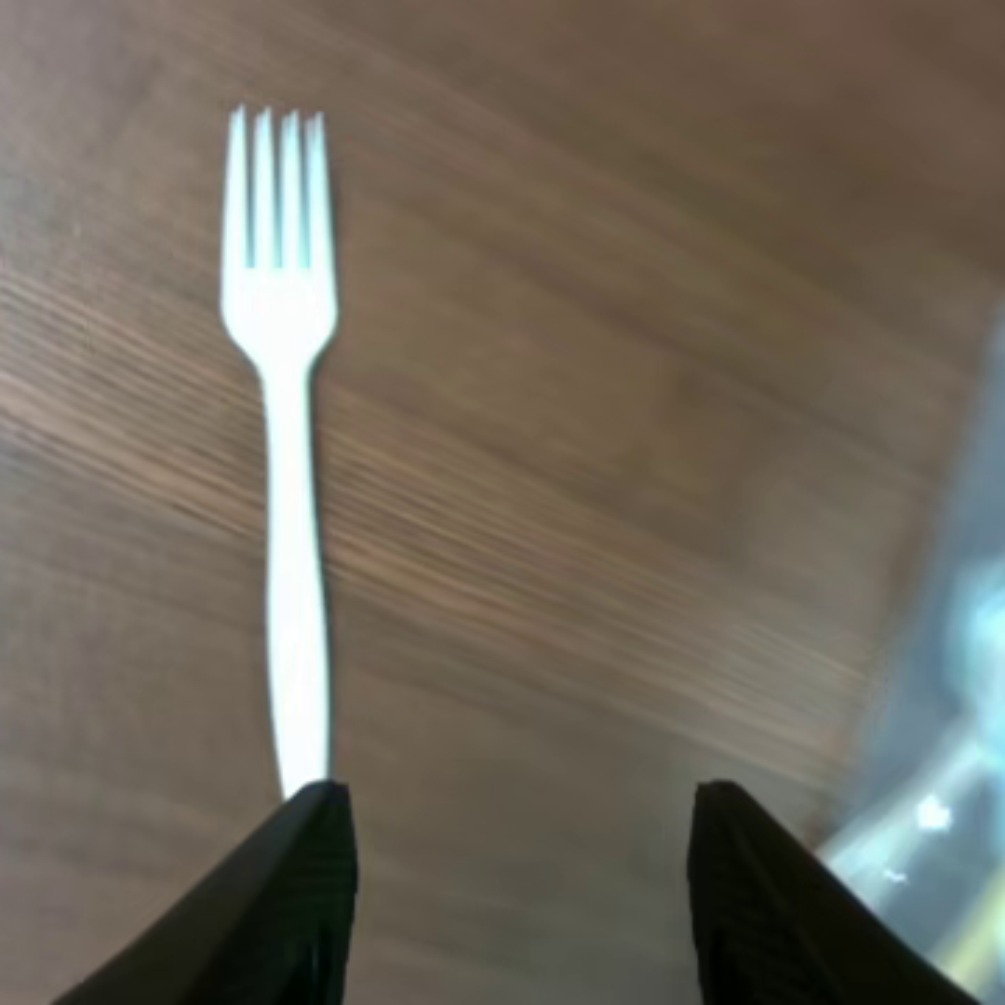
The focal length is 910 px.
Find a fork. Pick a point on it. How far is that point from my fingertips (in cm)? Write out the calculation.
Where the fingertips would meet: at (523, 826), depth ~ 9.5 cm
Fork: at (280, 283), depth ~ 23.6 cm
Forward = object depth - fingertip depth = 23.6 - 9.5 = 14.1 cm
Right of the fingertips ~ -6.5 cm
Down from the fingertips ~ -9.2 cm
Straight-line distance = sqrt(forward**2 + right**2 + down**2) = sqrt(14.1**2 + (-6.5)**2 + (-9.2)**2) = 18.0 cm
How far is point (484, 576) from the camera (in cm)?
25.4
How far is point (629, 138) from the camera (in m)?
0.274
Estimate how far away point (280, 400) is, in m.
0.234
